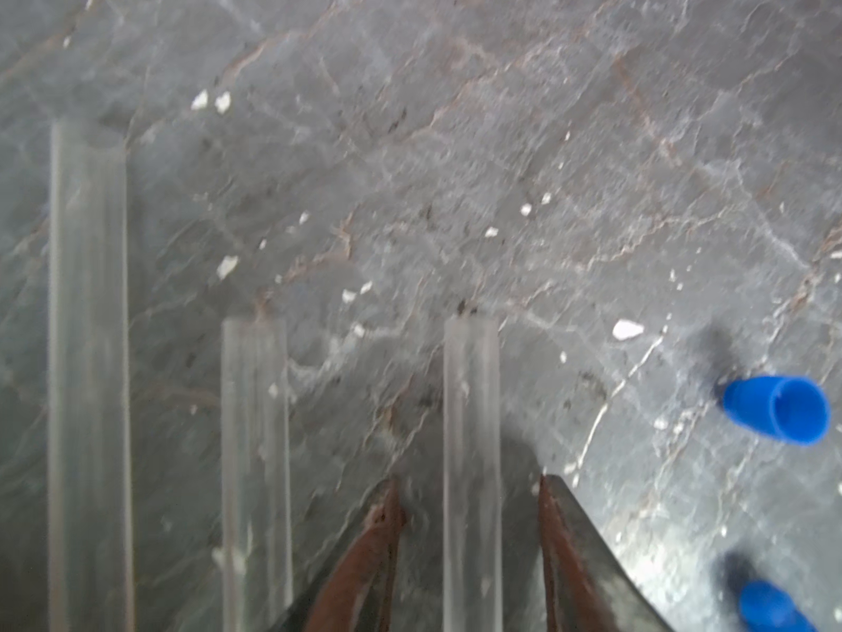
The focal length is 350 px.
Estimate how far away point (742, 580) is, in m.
0.097
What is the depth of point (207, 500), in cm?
9.6
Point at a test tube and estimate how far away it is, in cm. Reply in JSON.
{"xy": [473, 549], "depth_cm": 9.6}
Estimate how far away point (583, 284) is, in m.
0.109
